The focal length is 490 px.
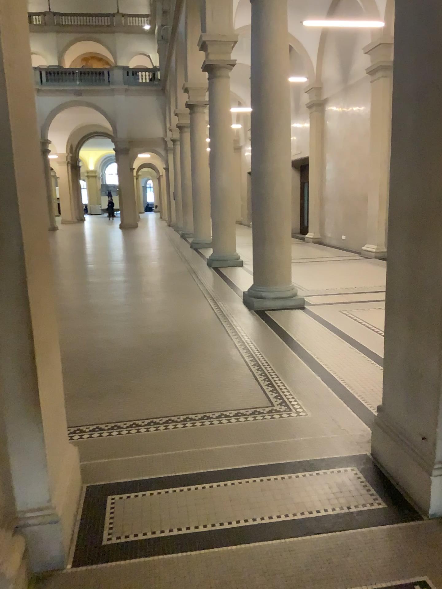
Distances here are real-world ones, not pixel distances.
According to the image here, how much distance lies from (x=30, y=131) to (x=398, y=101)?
1668mm

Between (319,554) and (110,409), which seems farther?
(110,409)

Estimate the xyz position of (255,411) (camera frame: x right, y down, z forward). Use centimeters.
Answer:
(25, 88, 348)

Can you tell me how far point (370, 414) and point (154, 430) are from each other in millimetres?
1476

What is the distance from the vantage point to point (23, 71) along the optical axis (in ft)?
6.08

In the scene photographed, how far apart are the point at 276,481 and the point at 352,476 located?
0.41 metres

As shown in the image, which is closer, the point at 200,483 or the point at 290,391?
the point at 200,483

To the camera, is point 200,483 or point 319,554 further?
point 200,483

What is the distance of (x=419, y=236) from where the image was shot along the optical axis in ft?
7.86

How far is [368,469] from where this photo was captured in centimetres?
268

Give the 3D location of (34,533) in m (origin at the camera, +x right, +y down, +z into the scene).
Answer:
(-0.76, 1.01, 2.02)

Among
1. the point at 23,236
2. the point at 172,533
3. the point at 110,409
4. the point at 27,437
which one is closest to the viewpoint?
the point at 23,236

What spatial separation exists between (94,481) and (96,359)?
2066 millimetres

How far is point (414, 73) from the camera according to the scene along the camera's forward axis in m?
2.24

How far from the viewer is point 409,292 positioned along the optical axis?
247cm

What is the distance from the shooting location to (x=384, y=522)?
2.26m

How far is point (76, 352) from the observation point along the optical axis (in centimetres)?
475

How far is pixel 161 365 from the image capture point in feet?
14.6

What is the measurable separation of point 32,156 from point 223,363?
9.56 feet

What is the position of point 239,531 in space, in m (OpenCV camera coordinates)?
(0.09, 1.11, 2.22)

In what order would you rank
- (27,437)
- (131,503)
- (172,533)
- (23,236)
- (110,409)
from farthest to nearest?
(110,409)
(131,503)
(172,533)
(27,437)
(23,236)

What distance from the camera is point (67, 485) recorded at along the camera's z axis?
7.23 feet

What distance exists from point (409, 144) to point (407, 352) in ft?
3.36
